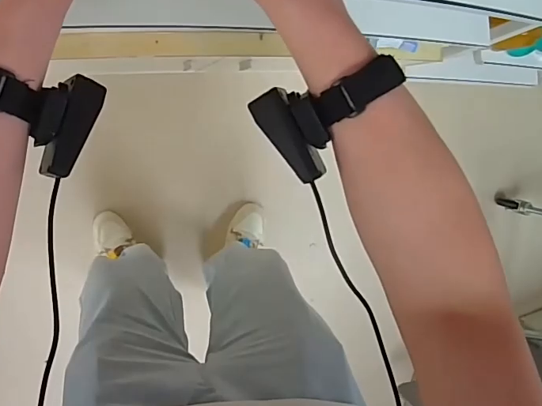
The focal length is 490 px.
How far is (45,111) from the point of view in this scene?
0.285 m

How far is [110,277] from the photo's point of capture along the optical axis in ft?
2.571

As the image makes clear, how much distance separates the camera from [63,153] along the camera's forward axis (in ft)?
0.976

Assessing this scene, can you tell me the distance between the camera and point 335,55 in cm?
30.9

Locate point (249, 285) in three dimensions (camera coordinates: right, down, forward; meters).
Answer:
(-0.034, 0.144, 0.841)

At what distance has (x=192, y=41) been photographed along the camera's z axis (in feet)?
2.483

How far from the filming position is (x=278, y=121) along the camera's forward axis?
0.340 m

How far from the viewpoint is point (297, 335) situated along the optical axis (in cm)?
69.0

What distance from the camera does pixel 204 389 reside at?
22.28 inches

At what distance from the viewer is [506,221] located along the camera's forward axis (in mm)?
1678

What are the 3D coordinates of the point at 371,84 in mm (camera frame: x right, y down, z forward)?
(68, -75, 310)

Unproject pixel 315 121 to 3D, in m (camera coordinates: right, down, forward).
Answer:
(0.031, -0.054, 0.329)
